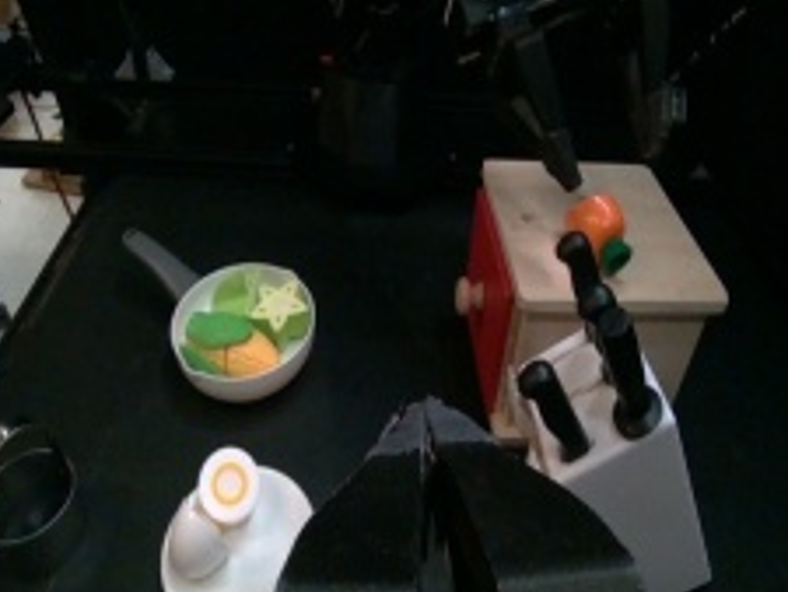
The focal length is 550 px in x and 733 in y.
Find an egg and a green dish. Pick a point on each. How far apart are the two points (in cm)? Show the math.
Egg: at (225, 520), depth ≈ 35.7 cm
Green dish: at (243, 324), depth ≈ 50.2 cm
Offset in the image plane ≈ 10.7 cm
Depth offset = 50.2 - 35.7 = 14.5 cm
Total distance = √(offset in the image plane² + depth offset²) = √(10.7² + 14.5²) = 18.0 cm
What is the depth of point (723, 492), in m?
0.467
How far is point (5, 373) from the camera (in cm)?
49.1
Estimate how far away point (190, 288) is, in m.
0.517
